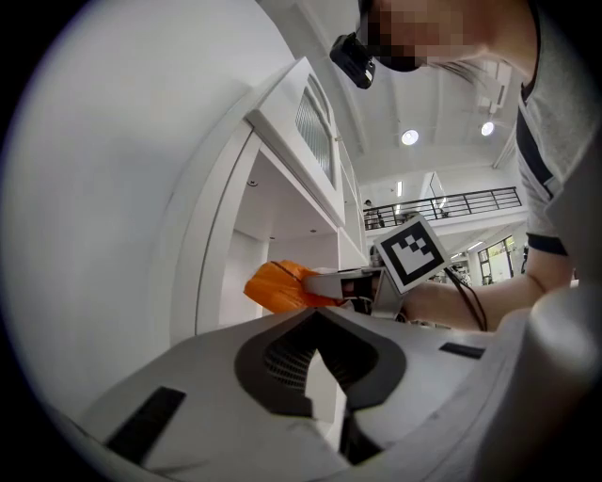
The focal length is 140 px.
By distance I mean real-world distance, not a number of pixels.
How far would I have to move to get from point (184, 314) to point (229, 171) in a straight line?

Around 106 millimetres, point to point.

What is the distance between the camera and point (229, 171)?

Close to 99 millimetres.

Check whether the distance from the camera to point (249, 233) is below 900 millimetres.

yes

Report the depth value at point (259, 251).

419 millimetres, roughly.

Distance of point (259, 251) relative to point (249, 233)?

About 64 millimetres.

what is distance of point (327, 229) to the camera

The depth is 334 millimetres.

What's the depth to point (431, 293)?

Close to 136 millimetres.

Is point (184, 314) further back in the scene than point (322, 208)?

no

